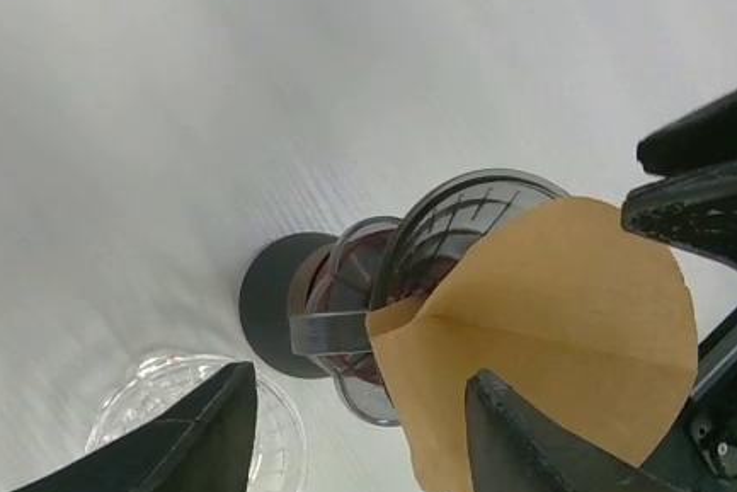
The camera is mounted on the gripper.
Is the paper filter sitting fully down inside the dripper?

No, most of it is sticking out over the rim.

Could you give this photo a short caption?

Paper filter at a coffee dripper

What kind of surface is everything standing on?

A plain, pale whitish surface

What lateral correction lines the TCP up with the filter at column 564, row 334?

Right 7.0 cm.

